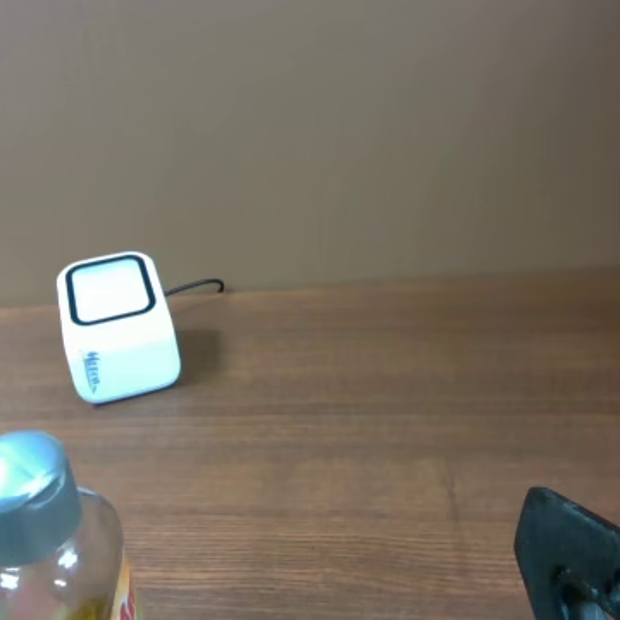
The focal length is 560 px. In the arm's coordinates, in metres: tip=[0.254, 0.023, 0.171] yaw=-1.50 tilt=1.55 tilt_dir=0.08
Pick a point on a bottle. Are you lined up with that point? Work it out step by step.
Bottle: pixel (52, 569)
Where the gripper would land if lowered straight down: below the picture
Offset right in the picture ≈ -0.061 m
Offset up in the picture ≈ 0.036 m
Picture right, in the arm's axes = (cos(yaw), sin(yaw)) = (cos(-1.50), sin(-1.50)) = (0.071, -0.997)
Picture up, in the arm's axes = (-sin(yaw), cos(yaw)) = (0.997, 0.071)
Move = offset right * picture right + offset up * picture up = -0.061 * (0.071, -0.997) + 0.036 * (0.997, 0.071) = (0.032, 0.063) m
New position = tip + move = (0.254, 0.023) + (0.032, 0.063) = (0.286, 0.086) m
Length of the move = sqrt(0.032^2 + 0.063^2) = 0.071 m
Lined up (within 0.02 m)? 0.071 >= 0.02, so no
